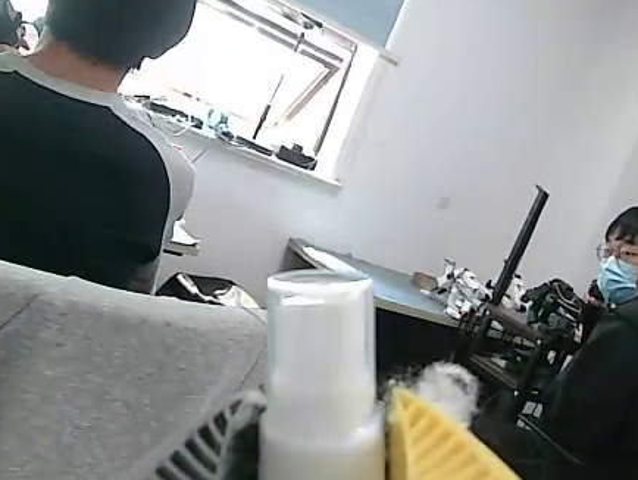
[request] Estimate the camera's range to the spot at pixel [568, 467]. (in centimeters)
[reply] Depth: 162.8 cm.
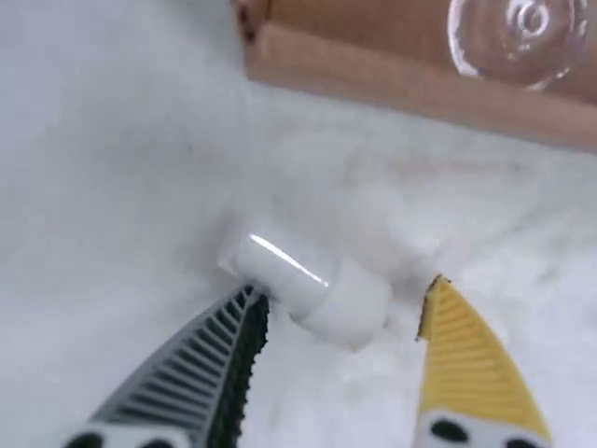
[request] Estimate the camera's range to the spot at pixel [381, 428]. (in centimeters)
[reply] Depth: 14.3 cm.
